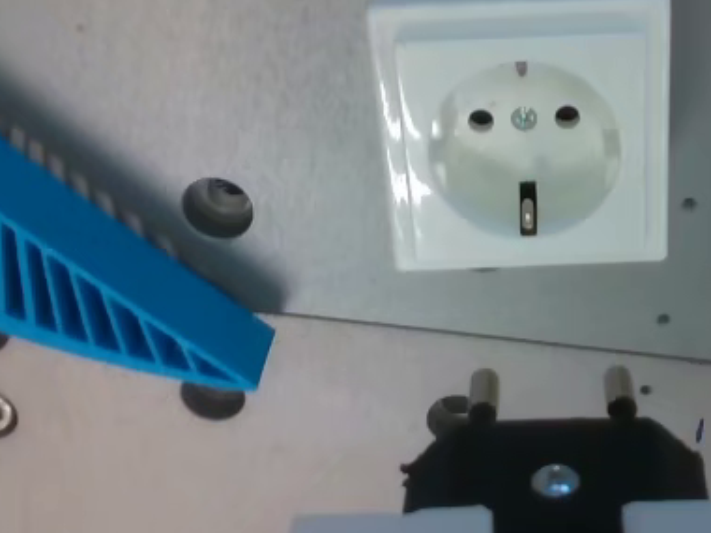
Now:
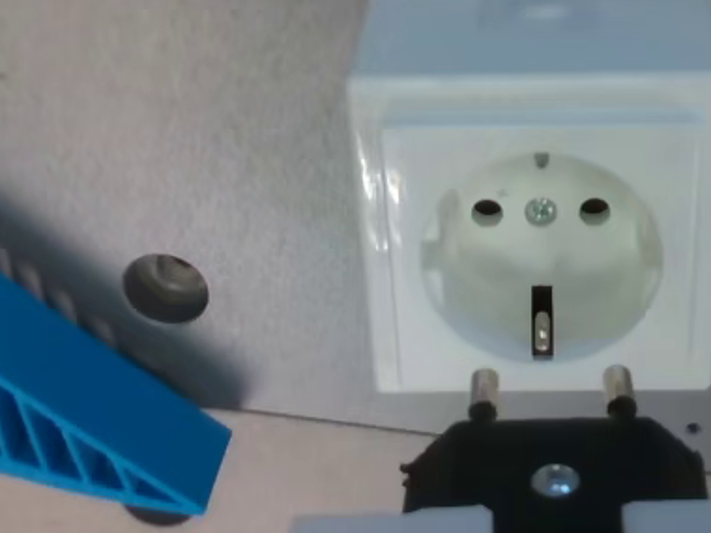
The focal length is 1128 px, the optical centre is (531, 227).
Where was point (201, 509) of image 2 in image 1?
[254, 386]
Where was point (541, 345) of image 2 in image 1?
[527, 224]
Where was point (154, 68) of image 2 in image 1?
[206, 18]
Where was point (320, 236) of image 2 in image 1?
[345, 158]
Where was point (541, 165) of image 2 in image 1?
[522, 73]
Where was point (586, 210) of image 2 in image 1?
[560, 116]
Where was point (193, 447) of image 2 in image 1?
[244, 340]
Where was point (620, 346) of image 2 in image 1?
[590, 220]
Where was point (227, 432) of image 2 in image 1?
[271, 331]
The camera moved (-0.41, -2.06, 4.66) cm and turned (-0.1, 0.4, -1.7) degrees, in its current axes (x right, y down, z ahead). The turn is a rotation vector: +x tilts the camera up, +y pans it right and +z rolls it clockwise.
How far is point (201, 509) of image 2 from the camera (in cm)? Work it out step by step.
In image 1: (254, 386)
Lens distortion: small
Without the rotation = (254, 386) rotated by (0.1, -0.4, 1.7) degrees = (241, 376)
Parallax in y = 376 - 509 = -133 px
Pixels from centre = 376 - 227 = 149 px
Depth = (focal length * move down - pixels from centre * move ahead) / parallax = (1128 * (-2.06) - 149 * 4.66) / (-133) = (-2323.68 - 694.34) / (-133) = -3018.02 / (-133) = 22.7 cm
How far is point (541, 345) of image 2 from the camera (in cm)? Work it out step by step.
In image 1: (527, 224)
Lens distortion: small
Without the rotation = (527, 224) rotated by (0.1, -0.4, 1.7) degrees = (519, 222)
Parallax in y = 222 - 345 = -123 px
Pixels from centre = 222 - 227 = -5 px
Depth = (focal length * move down - pixels from centre * move ahead) / parallax = (1128 * (-2.06) - (-5) * 4.66) / (-123) = (-2323.68 - (-23.3)) / (-123) = -2300.38 / (-123) = 18.7 cm
